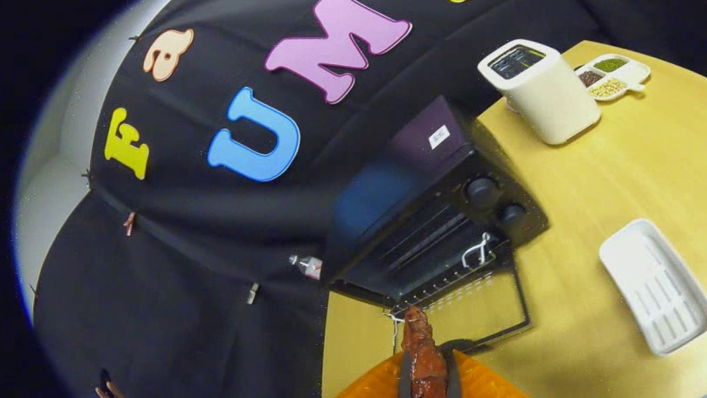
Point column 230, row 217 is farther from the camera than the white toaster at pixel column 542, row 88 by 68.9 centimeters.
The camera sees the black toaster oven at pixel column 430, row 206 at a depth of 30.9 centimeters.
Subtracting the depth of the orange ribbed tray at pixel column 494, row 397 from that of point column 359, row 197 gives 41.3 centimeters.
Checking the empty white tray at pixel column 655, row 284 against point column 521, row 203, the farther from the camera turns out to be point column 521, row 203.
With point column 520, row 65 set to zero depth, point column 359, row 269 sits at 13.0 centimeters.
